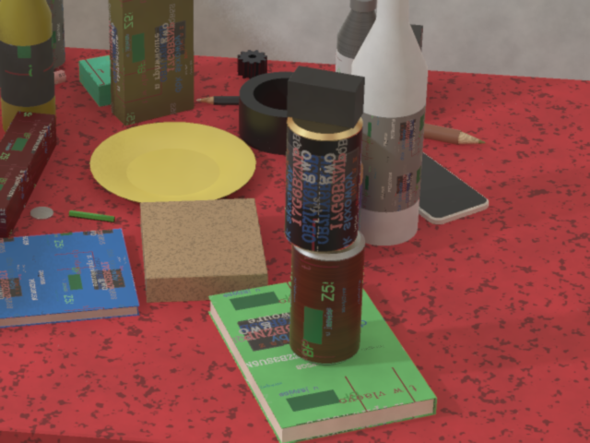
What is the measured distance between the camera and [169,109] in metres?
2.274

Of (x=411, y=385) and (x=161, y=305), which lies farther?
(x=161, y=305)

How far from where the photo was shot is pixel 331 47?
2688mm

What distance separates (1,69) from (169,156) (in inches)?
8.19

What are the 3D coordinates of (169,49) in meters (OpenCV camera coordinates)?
(-0.141, -0.192, 2.234)

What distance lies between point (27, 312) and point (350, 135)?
397 millimetres

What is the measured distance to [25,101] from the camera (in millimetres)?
2200

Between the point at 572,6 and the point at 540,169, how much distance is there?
494 millimetres

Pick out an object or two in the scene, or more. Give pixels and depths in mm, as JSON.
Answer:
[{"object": "book", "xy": [312, 388], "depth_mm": 1812}]

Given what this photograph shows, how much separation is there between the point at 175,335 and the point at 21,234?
241 millimetres

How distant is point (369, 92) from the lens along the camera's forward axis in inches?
77.47

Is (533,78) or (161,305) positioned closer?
(161,305)

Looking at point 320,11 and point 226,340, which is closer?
point 226,340

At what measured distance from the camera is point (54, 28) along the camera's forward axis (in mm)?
2332

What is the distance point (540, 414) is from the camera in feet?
5.963

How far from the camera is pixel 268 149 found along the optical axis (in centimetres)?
220.7

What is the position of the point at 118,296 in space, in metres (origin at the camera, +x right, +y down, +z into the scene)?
(-0.172, 0.073, 1.943)

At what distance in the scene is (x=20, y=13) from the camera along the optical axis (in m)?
2.149
